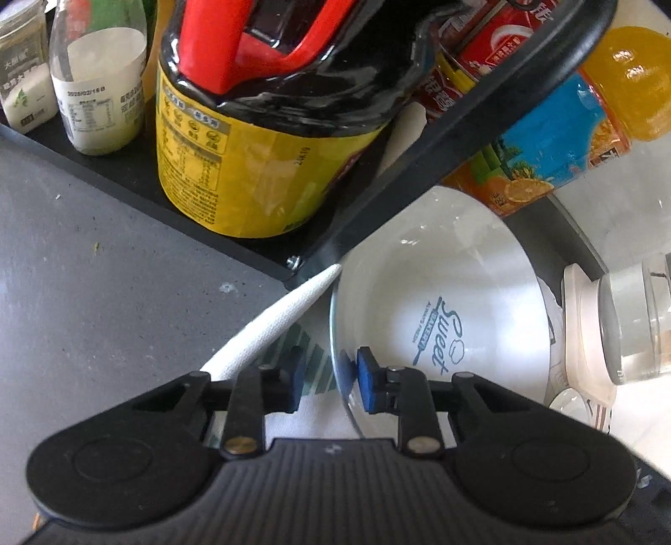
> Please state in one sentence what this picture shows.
The picture shows a black two-jawed gripper above a grey surface, near a white dish with printed lettering and a black rack of bottles and jars.
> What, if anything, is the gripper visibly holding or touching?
Nothing is clearly held; its jaws are open.
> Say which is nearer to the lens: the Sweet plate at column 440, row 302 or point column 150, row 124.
point column 150, row 124
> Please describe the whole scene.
A black gripper extends over a grey surface towards a round white dish with dark printed lettering, beside which lie a white tapered object and some striped material. A black rack holds glass jars, a large dark container with a yellow label and a red handle, and a bottle of orange liquid. A clear container with a pale base stands to the right.
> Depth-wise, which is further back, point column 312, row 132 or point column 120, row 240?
point column 120, row 240
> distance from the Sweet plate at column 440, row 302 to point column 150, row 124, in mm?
approx. 222 mm
